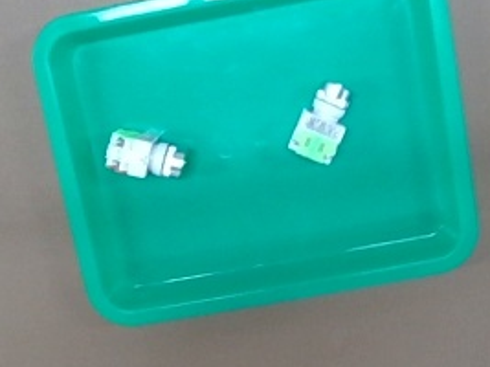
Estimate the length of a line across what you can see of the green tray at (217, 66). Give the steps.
True size ≈ 32.9 cm
Opposite edges: (62, 178), (461, 105)
Apparent size = √((461 - 62)² + (178 - 105)²) = 406 px
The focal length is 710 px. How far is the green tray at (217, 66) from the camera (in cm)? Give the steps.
Distance from the camera = focal length × true size / apparent size = 710 × 32.9 / 406 = 57.5 cm
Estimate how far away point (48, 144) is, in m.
0.615
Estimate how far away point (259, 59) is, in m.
0.595
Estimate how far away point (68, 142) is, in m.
0.576
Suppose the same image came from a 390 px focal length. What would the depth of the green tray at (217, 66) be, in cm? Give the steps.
Distance from the camera = focal length × true size / apparent size = 390 × 32.9 / 406 = 31.6 cm
